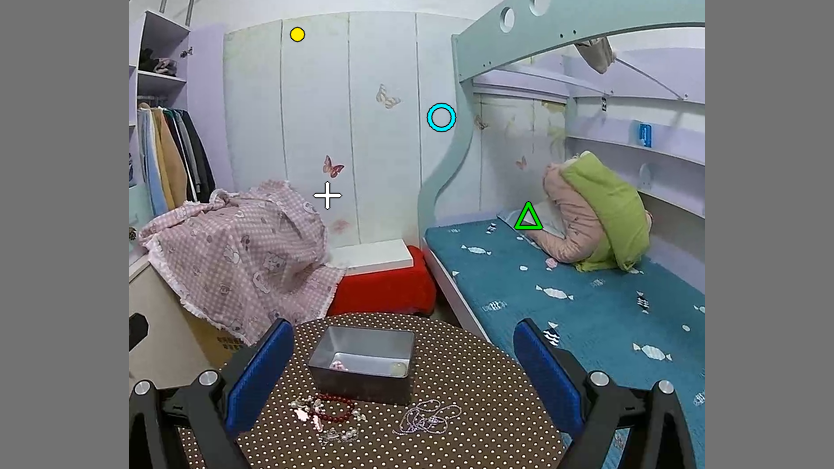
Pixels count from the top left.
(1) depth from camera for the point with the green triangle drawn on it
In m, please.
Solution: 1.48 meters
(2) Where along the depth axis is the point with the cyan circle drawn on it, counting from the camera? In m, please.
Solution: 1.53 meters
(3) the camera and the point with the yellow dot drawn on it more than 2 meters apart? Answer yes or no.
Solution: No
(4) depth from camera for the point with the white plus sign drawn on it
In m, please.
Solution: 1.54 meters
